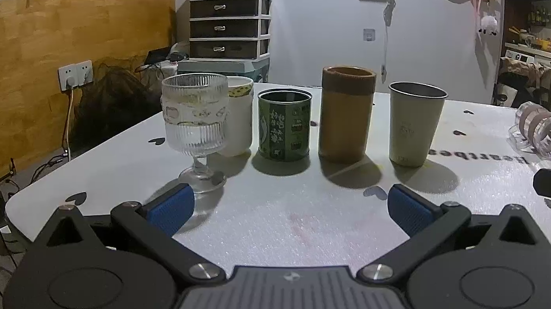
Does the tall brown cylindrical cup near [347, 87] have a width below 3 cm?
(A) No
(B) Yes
A
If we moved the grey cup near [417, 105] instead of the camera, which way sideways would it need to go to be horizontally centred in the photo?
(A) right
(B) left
B
